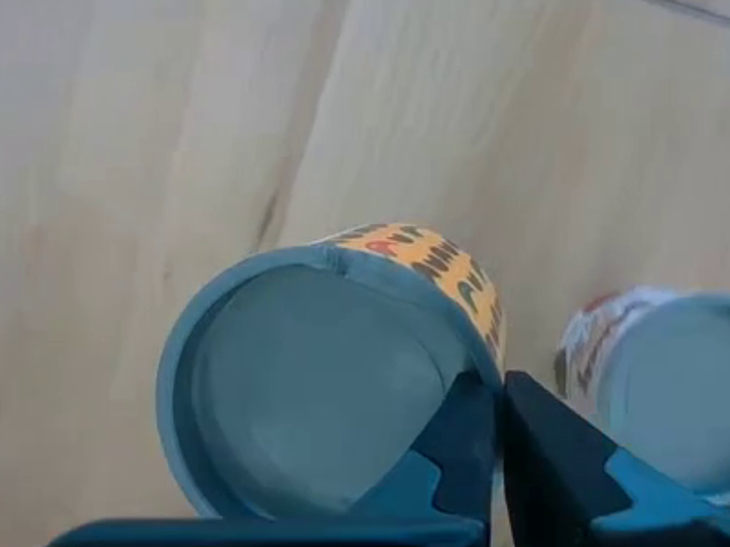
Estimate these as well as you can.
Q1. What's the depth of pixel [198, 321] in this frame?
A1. Approx. 4.4 inches

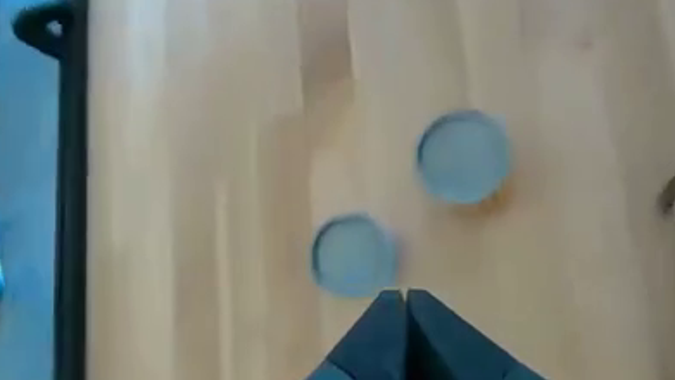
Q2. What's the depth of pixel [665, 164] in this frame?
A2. Approx. 15.0 inches

